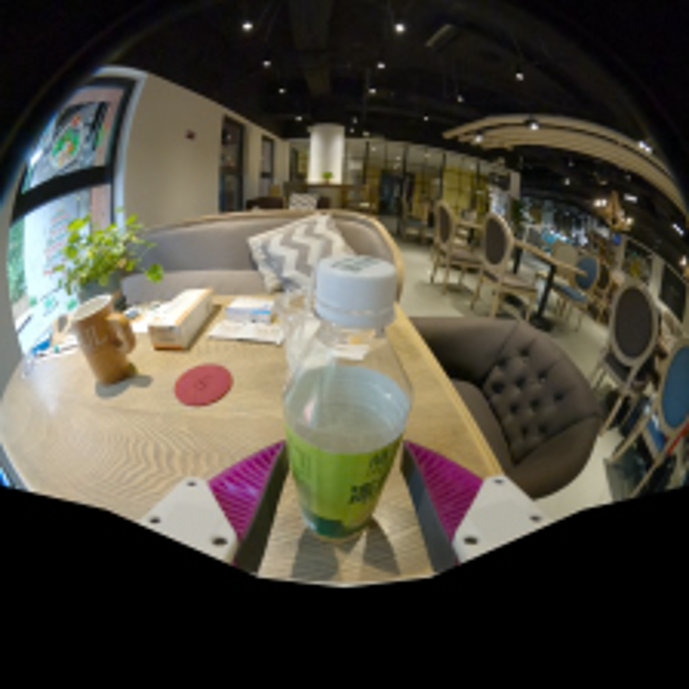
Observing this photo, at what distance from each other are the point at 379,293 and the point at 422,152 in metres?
6.635

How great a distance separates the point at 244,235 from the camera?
1348mm

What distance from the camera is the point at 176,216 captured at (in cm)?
202.2

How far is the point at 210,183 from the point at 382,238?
2.736 m

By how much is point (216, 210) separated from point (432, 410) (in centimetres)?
364.4

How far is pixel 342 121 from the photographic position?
3781 millimetres

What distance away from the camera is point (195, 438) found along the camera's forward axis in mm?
263

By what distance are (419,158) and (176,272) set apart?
5824 mm

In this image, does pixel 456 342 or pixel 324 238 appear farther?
pixel 324 238

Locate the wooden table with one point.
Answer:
[93,432]

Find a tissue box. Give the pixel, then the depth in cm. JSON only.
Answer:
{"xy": [176, 315], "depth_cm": 40.6}

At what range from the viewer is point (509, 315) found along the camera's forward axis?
241.1cm

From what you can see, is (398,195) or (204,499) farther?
(398,195)

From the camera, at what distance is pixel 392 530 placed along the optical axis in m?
0.196

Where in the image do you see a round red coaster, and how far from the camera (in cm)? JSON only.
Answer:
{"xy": [204, 386], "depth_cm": 34.1}

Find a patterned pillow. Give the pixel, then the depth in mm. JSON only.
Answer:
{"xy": [299, 247], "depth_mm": 1196}

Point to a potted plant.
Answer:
(103,293)

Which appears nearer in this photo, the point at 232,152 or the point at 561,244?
the point at 561,244

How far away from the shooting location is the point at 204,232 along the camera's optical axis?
4.300 ft

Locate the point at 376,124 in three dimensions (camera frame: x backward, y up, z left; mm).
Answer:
(-4100, 4491, -629)

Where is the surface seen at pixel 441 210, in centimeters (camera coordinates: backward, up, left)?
(-259.0, 146.8, -105.5)

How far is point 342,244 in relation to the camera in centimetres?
126.1

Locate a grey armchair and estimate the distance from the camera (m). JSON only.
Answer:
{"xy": [524, 386], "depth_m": 0.610}
